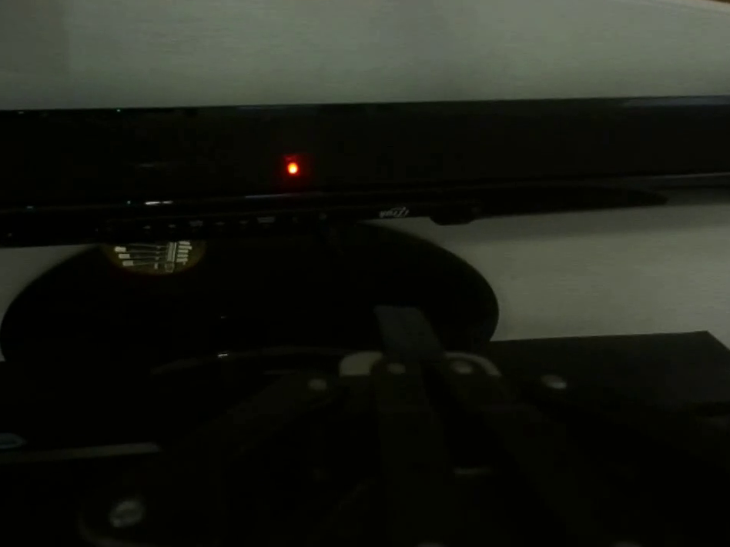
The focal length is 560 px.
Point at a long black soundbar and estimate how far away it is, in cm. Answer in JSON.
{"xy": [2, 178], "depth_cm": 28.7}
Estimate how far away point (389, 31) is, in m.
0.346
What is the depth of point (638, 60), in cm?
38.1
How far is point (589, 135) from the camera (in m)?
0.348
